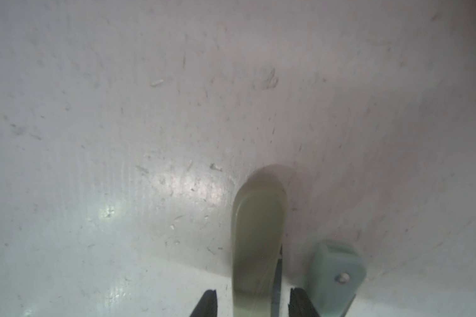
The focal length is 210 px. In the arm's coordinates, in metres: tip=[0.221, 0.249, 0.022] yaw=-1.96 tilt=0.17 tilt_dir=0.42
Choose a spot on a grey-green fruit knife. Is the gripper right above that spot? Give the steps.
Grey-green fruit knife: pixel (257, 242)
Going straight down, the gripper lands at: (246, 296)
Error right in the picture: about 0.005 m
Error up in the picture: about 0.028 m
Picture right, in the arm's axes = (cos(yaw), sin(yaw)) = (cos(-1.96), sin(-1.96)) = (-0.379, -0.925)
Picture up, in the arm's axes = (-sin(yaw), cos(yaw)) = (0.925, -0.379)
Move = error right * picture right + error up * picture up = 0.005 * (-0.379, -0.925) + 0.028 * (0.925, -0.379) = (0.024, -0.015) m
Goal = tip + move = (0.221, 0.249) + (0.024, -0.015) = (0.245, 0.234) m
Length of the move = sqrt(0.024^2 + (-0.015)^2) = 0.028 m
Lined up (within 0.02 m)? 0.028 >= 0.02, so no
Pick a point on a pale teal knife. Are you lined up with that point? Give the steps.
Pale teal knife: pixel (336, 274)
Going straight down, the gripper lands at: (246, 296)
Error right in the picture: about 0.037 m
Error up in the picture: about 0.014 m
Picture right, in the arm's axes = (cos(yaw), sin(yaw)) = (cos(-1.96), sin(-1.96)) = (-0.379, -0.925)
Picture up, in the arm's axes = (-sin(yaw), cos(yaw)) = (0.925, -0.379)
Move = error right * picture right + error up * picture up = 0.037 * (-0.379, -0.925) + 0.014 * (0.925, -0.379) = (-0.001, -0.040) m
Goal = tip + move = (0.221, 0.249) + (-0.001, -0.040) = (0.220, 0.209) m
Length of the move = sqrt((-0.001)^2 + (-0.040)^2) = 0.040 m
Lined up (within 0.02 m)? 0.040 >= 0.02, so no
